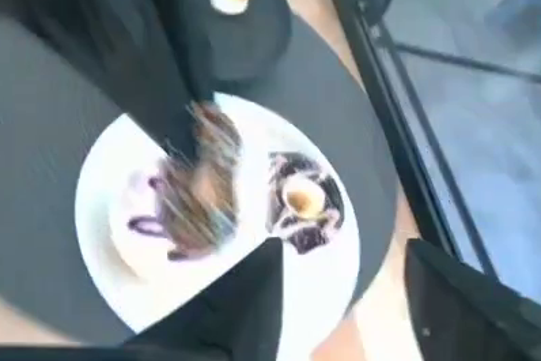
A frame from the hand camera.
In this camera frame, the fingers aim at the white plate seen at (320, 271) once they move down.
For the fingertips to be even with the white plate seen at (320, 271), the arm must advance 0.187 m.
